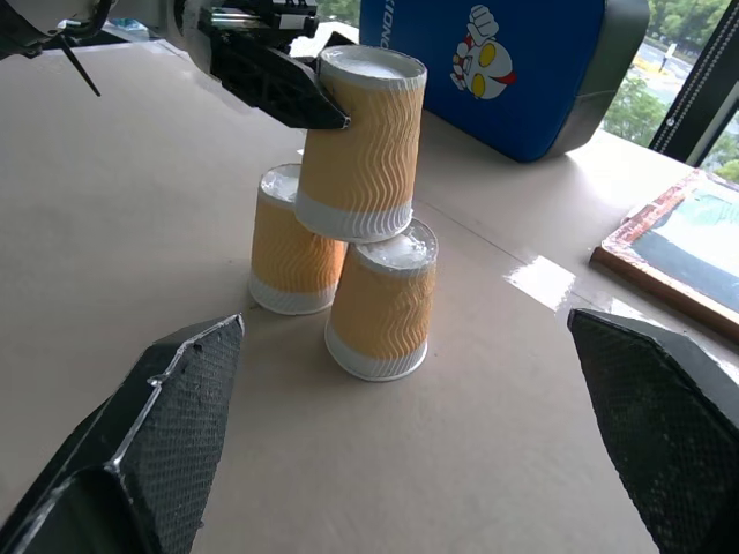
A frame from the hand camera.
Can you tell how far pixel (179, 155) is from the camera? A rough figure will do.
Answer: 46 centimetres
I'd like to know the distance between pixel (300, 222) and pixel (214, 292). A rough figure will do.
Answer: 10 centimetres
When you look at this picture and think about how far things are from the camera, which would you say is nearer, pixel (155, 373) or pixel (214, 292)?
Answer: Pixel (155, 373)
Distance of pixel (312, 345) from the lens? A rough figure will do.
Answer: 30 centimetres
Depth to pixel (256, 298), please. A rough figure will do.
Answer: 32 centimetres
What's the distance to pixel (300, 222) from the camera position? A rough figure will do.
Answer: 26 centimetres
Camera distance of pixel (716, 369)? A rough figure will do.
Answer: 7 centimetres
